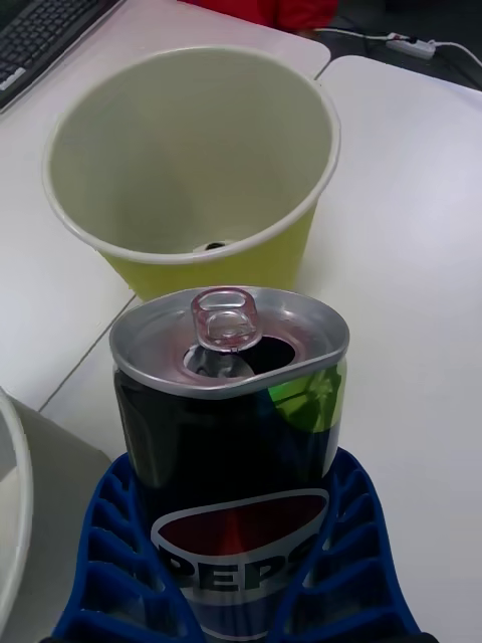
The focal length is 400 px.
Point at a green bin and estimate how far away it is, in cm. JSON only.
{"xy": [191, 165], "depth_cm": 39.1}
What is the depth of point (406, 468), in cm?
38.2
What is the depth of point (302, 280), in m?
0.476
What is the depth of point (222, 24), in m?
0.708
